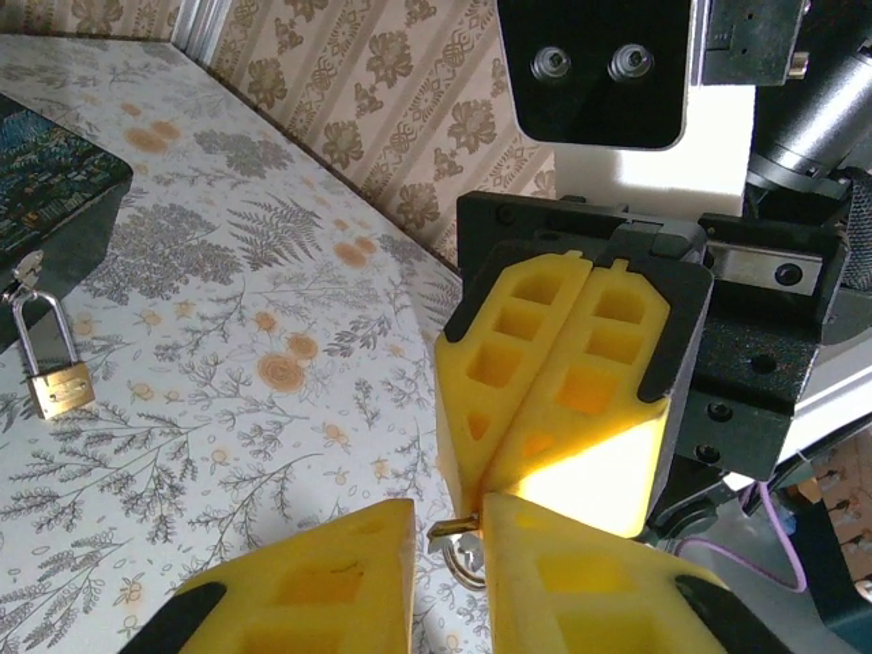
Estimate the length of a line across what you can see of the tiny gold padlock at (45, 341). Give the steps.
Physical size: about 7.2 cm
Edge pixels: (28, 290), (68, 409)
Apparent size = sqrt((68 - 28)^2 + (409 - 290)^2) = 126 px
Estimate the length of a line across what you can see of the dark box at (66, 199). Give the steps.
Physical size: about 11.0 cm
Edge pixels: (66, 130), (66, 293)
Apparent size = 293 - 130 = 163 px
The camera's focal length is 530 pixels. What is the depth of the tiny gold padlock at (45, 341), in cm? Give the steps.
Depth = focal length * physical size / apparent size = 530 * 7.2 / 126 = 30.3 cm
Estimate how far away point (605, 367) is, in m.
0.10
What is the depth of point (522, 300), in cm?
12.1
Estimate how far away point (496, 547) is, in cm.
7.3
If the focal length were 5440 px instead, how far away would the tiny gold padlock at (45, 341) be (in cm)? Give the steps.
Depth = focal length * physical size / apparent size = 5440 * 7.2 / 126 = 310.9 cm
